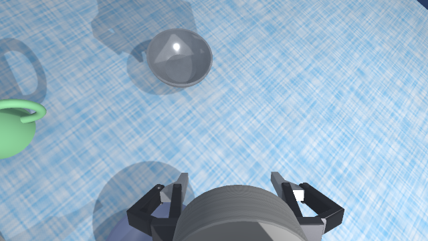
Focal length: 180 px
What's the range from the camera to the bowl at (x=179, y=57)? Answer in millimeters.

around 320 mm

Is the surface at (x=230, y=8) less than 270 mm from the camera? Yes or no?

no

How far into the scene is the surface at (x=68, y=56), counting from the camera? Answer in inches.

around 11.5 in

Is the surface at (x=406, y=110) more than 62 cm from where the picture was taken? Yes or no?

no

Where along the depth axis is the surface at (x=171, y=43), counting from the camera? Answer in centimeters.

around 30.8 cm

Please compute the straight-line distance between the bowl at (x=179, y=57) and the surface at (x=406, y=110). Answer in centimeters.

around 47.5 cm

